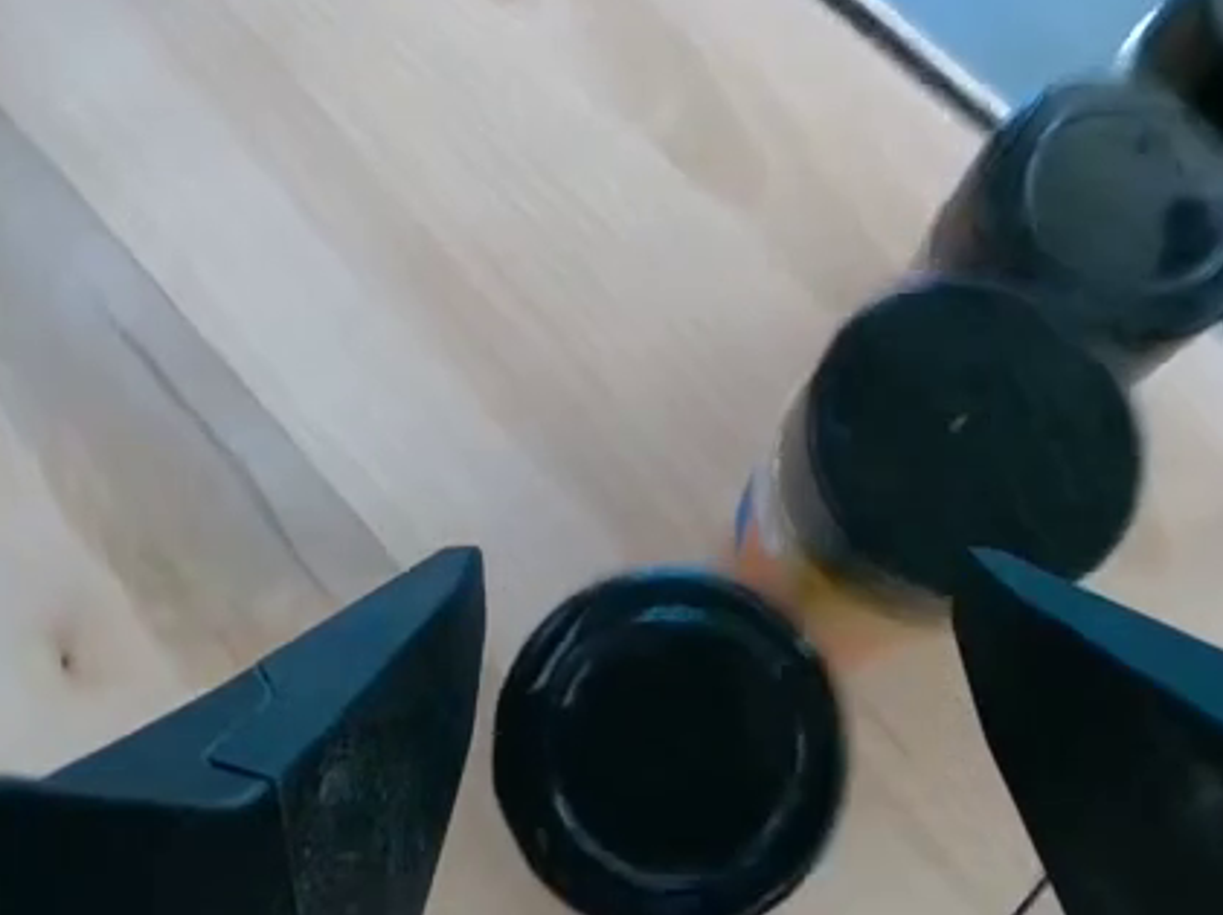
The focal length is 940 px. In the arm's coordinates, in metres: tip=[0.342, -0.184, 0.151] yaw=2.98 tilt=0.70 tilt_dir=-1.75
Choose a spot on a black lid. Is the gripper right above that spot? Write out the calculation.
Black lid: at (666, 710)
Spot straight below the gripper: (720, 595)
Gap right in the picture ≈ -0.007 m
Gap up in the picture ≈ -0.014 m
Picture right, in the arm's axes = (cos(yaw), sin(yaw)) = (cos(2.98), sin(2.98)) = (-0.987, 0.161)
Picture up, in the arm's axes = (-sin(yaw), cos(yaw)) = (-0.161, -0.987)
Move = gap right × picture right + gap up × picture up = -0.007 × (-0.987, 0.161) + (-0.014) × (-0.161, -0.987) = (0.009, 0.013) m
Goal = tip + move = (0.342, -0.184) + (0.009, 0.013) = (0.351, -0.171) m
Length of the move = √(0.009² + 0.013²) = 0.016 m
Lined up (within 0.02 m)? 0.016 < 0.02, so yes
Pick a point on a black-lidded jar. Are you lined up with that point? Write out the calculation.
Black-lidded jar: at (1114, 207)
Spot straight below the gripper: (720, 595)
Gap right in the picture ≈ 0.060 m
Gap up in the picture ≈ 0.056 m
Picture right, in the arm's axes = (cos(yaw), sin(yaw)) = (cos(2.98), sin(2.98)) = (-0.987, 0.161)
Picture up, in the arm's axes = (-sin(yaw), cos(yaw)) = (-0.161, -0.987)
Move = gap right × picture right + gap up × picture up = 0.060 × (-0.987, 0.161) + 0.056 × (-0.161, -0.987) = (-0.068, -0.046) m
Goal = tip + move = (0.342, -0.184) + (-0.068, -0.046) = (0.274, -0.230) m
Length of the move = √((-0.068)² + (-0.046)²) = 0.082 m
Lined up (within 0.02 m)? 0.082 ≥ 0.02, so no
